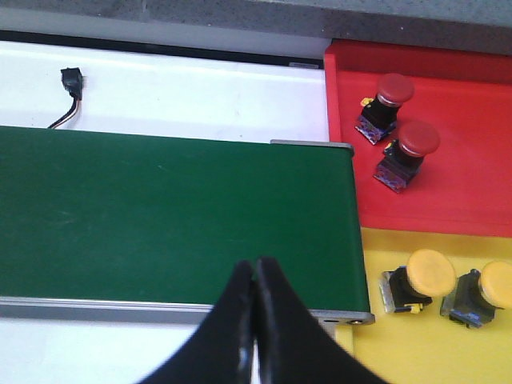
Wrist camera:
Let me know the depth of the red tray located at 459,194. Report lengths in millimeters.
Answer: 423
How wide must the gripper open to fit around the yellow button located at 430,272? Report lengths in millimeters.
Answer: 36
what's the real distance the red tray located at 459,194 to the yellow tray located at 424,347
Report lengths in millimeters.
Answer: 169
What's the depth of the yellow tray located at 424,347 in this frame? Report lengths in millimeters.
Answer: 343
